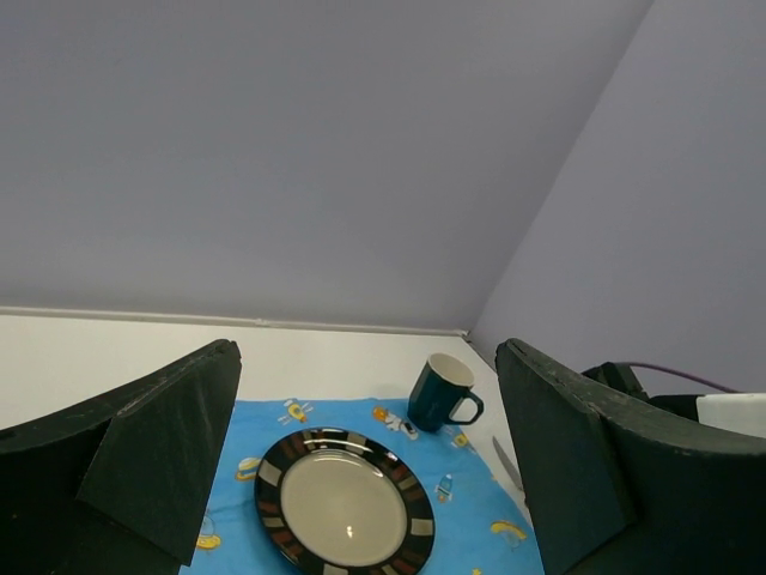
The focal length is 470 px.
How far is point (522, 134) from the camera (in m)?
0.90
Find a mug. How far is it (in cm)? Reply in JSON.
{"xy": [445, 382], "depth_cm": 70.8}
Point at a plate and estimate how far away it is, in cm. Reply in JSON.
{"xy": [344, 509], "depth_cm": 55.3}
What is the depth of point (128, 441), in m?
0.09
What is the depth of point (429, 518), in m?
0.57
